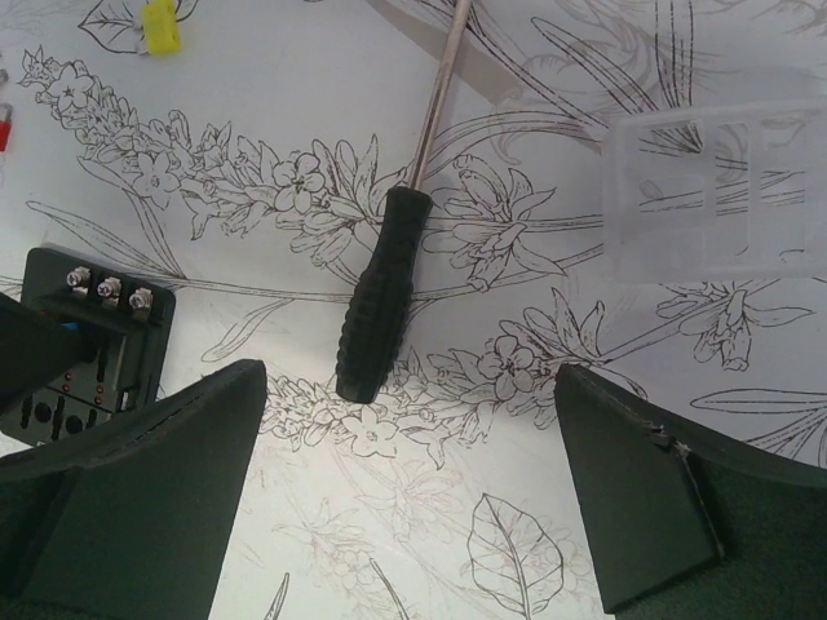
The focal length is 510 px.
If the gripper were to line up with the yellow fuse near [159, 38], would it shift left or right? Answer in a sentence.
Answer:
To center on the yellow fuse near [159, 38], the arm must translate left.
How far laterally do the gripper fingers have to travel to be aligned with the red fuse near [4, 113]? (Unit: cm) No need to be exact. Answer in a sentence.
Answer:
The off-center distance of the red fuse near [4, 113] from the gripper centerline is 17 cm to the left.
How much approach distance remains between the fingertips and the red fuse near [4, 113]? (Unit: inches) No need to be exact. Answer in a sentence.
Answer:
The fingertips would draw even with the red fuse near [4, 113] after a forward move of 5 in.
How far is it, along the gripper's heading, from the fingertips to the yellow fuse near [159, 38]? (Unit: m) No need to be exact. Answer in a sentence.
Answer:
In the pointing direction, the distance still to close between the jaws and the yellow fuse near [159, 38] is 0.12 m.
